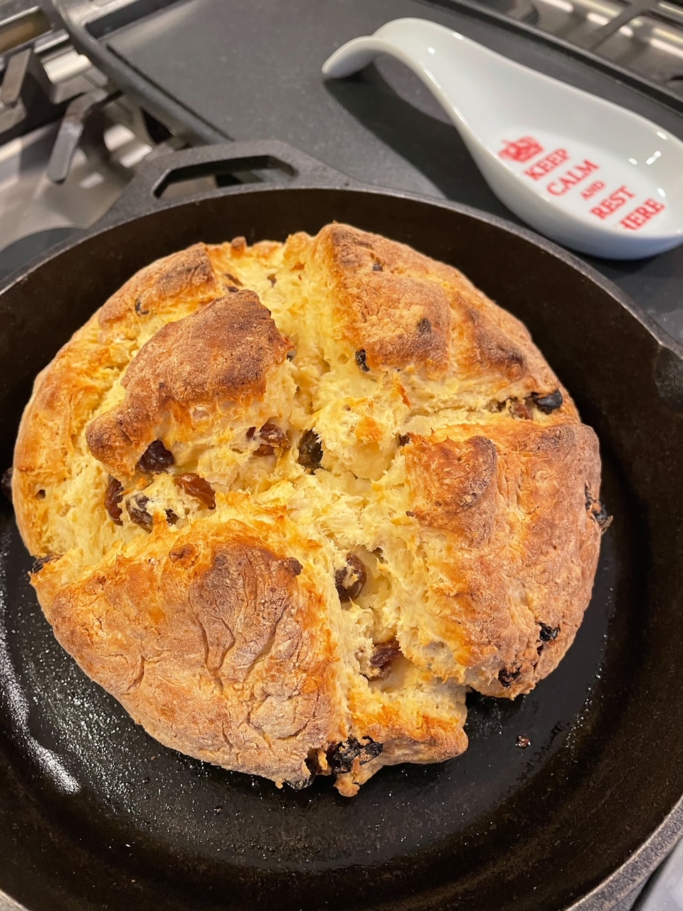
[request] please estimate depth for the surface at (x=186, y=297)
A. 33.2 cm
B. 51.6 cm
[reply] A.
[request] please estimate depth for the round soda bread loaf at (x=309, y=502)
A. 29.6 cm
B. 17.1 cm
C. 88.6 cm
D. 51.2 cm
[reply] A.
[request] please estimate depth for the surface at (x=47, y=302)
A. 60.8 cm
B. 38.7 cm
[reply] B.
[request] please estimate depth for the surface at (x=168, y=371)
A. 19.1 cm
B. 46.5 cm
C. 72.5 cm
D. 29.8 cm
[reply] D.
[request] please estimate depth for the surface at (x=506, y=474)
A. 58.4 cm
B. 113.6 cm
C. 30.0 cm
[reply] C.
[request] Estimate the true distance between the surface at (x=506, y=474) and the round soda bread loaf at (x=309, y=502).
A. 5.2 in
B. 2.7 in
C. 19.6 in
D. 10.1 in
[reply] B.
